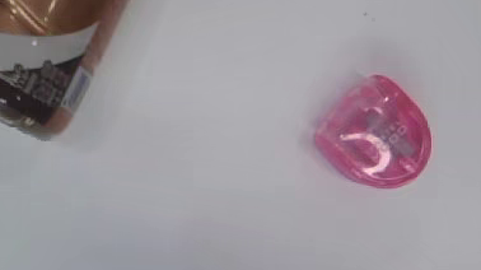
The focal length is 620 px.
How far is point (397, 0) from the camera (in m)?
0.249
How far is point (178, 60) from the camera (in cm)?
24.4
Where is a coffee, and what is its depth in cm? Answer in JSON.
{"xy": [27, 14], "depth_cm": 17.9}
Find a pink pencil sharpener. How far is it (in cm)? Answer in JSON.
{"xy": [374, 133], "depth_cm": 24.0}
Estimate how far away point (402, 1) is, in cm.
25.0
